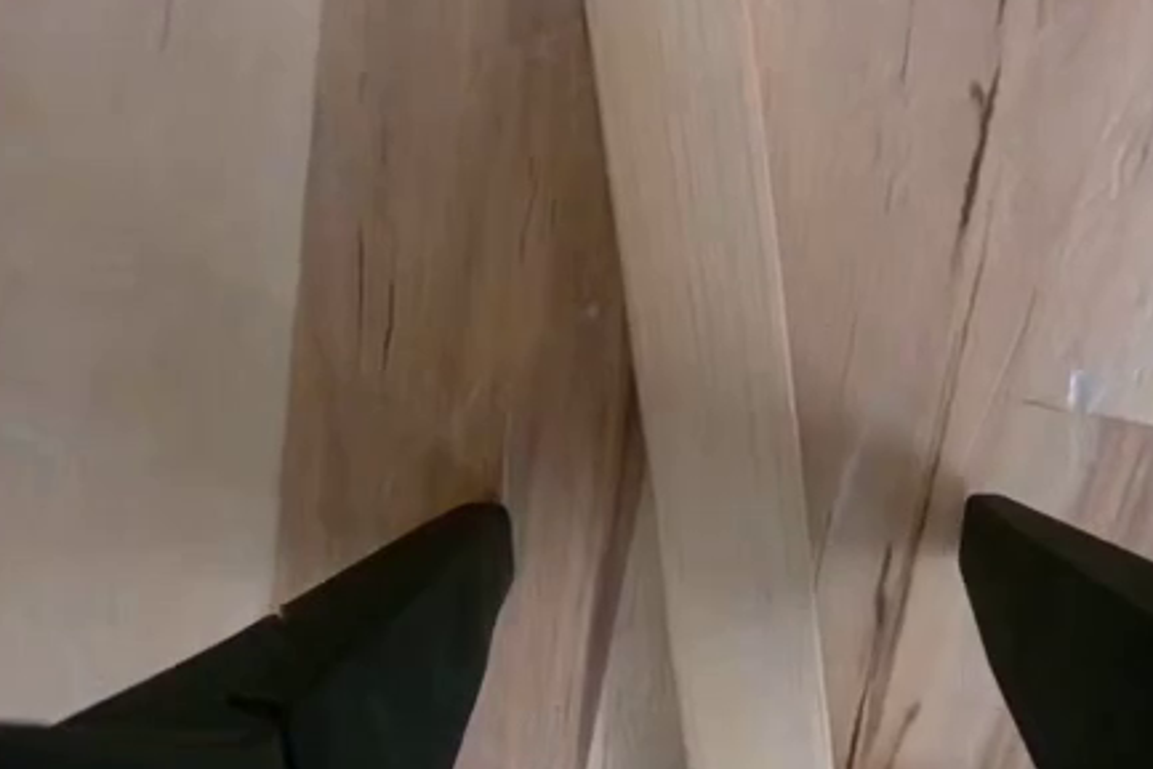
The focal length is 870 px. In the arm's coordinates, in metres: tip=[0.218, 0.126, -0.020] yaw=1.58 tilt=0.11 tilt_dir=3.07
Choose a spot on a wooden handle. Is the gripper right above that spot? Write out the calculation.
Wooden handle: pixel (698, 408)
Spot straight below the gripper: (748, 526)
Gap right in the picture ≈ -0.006 m
Gap up in the picture ≈ 0.017 m
Picture right, in the arm's axes = (cos(yaw), sin(yaw)) = (cos(1.58), sin(1.58)) = (-0.009, 1.000)
Picture up, in the arm's axes = (-sin(yaw), cos(yaw)) = (-1.000, -0.009)
Move = gap right * picture right + gap up * picture up = -0.006 * (-0.009, 1.000) + 0.017 * (-1.000, -0.009) = (-0.017, -0.006) m
New position = tip + move = (0.218, 0.126) + (-0.017, -0.006) = (0.201, 0.120) m
Distance to move = sqrt((-0.017)^2 + (-0.006)^2) = 0.018 m
Lined up (within 0.02 m)? 0.018 < 0.02, so yes
